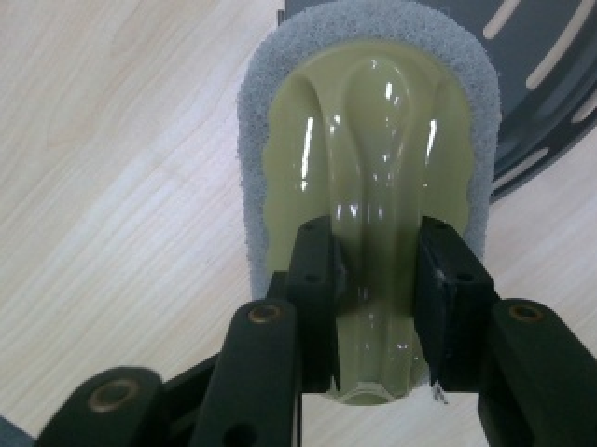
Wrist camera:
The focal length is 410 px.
How far from the camera would you say the scrubbing sponge at column 368, row 140 is (m)? Number only. 0.091
If I'm looking through this camera, how far away is point column 424, row 116 (m)? Number only. 0.091
Work out how far the scrubbing sponge at column 368, row 140 is from point column 45, row 190. Give it in m. Number only. 0.249
Point column 325, row 176 is how far from the camera (m)? Number only. 0.100
distance point column 236, row 95 and point column 325, row 176
Give it in m. Number only. 0.169
